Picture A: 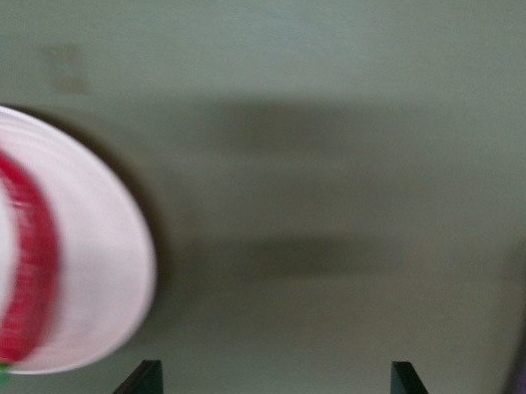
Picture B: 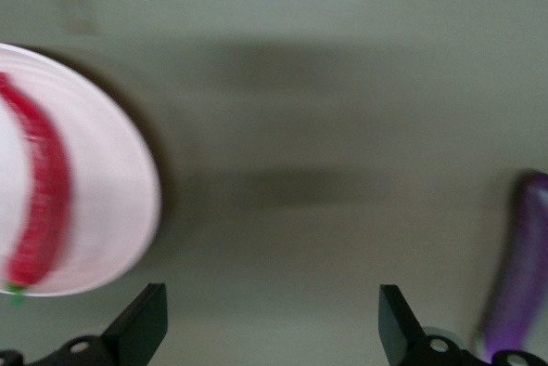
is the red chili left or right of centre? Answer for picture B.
left

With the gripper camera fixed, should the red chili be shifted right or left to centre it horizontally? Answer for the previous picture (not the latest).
right

